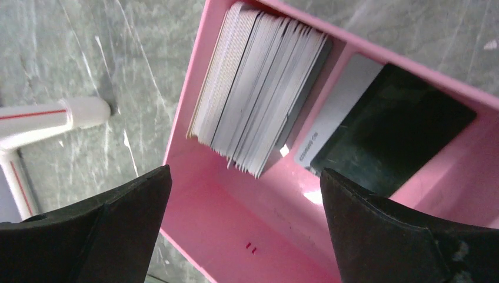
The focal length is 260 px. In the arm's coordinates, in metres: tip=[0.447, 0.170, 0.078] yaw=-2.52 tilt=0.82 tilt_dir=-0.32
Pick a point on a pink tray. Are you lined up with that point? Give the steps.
Pink tray: at (231, 210)
Where the gripper would land if lowered straight down: (253, 167)
Offset right in the picture: about -0.042 m
Offset up in the picture: about -0.055 m
Picture right, in the arm's axes = (cos(yaw), sin(yaw)) = (cos(-2.52), sin(-2.52)) = (-0.813, -0.582)
Picture up, in the arm's axes = (-sin(yaw), cos(yaw)) = (0.582, -0.813)
Move = offset right * picture right + offset up * picture up = -0.042 * (-0.813, -0.582) + (-0.055) * (0.582, -0.813) = (0.002, 0.069) m
Target = tip + move = (0.447, 0.170) + (0.002, 0.069) = (0.449, 0.239) m
Length of the move = sqrt(0.002^2 + 0.069^2) = 0.069 m
Lined up (within 0.02 m)? 0.069 >= 0.02, so no
